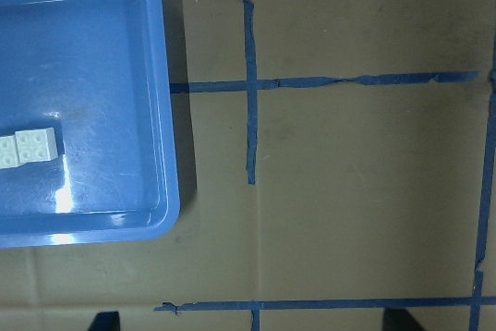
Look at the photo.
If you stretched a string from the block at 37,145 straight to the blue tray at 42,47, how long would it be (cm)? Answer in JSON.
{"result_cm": 9.8}
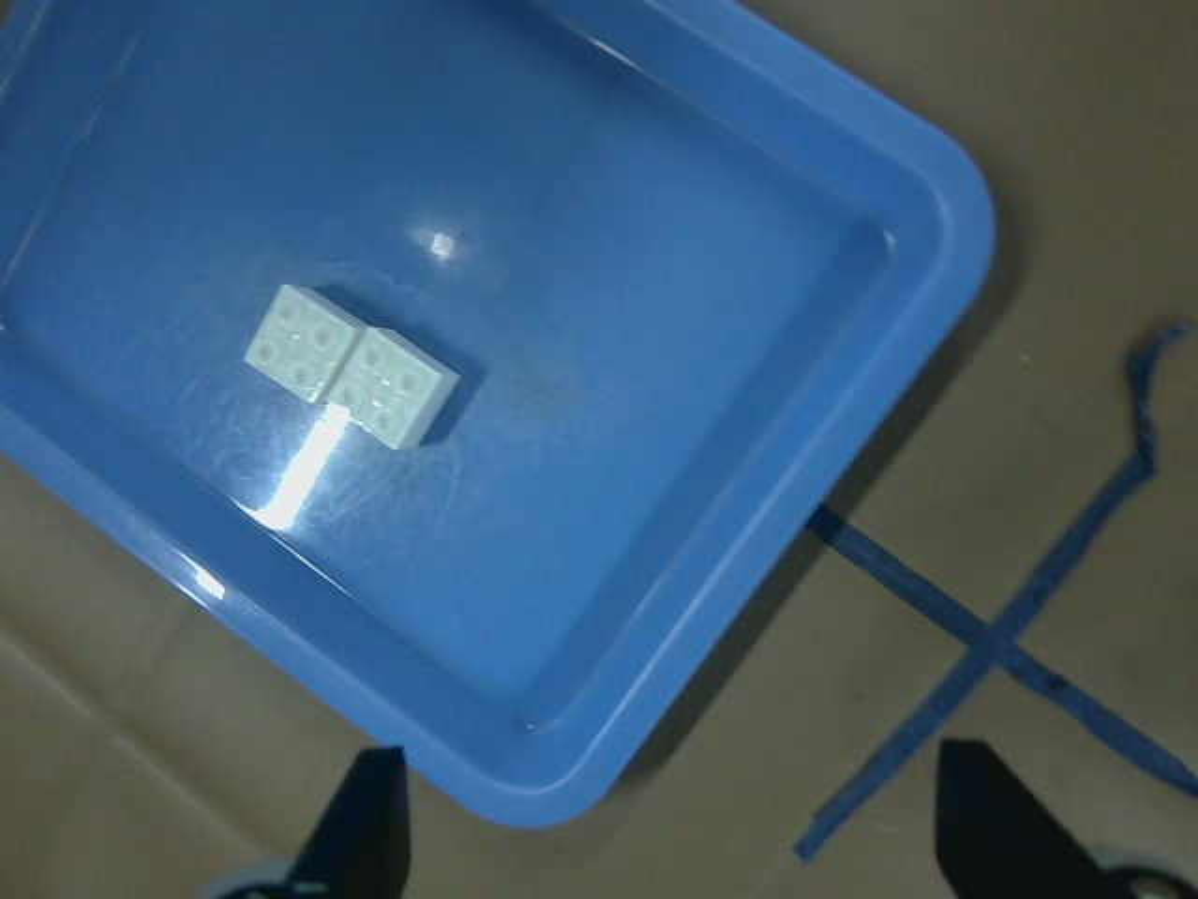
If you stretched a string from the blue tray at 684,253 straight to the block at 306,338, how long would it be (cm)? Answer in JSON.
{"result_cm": 13.6}
